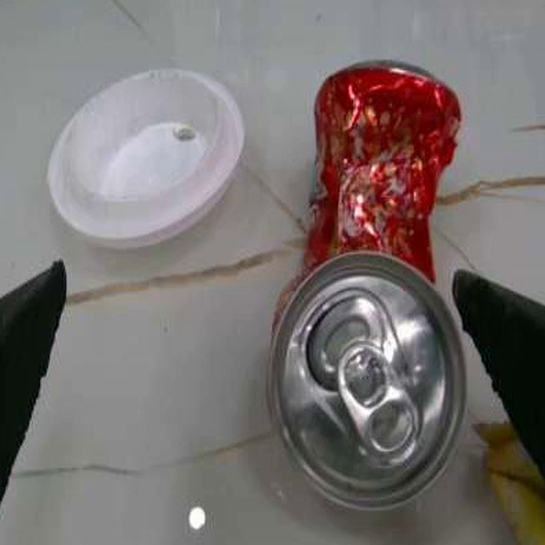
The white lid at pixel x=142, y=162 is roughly 9.3 cm across.
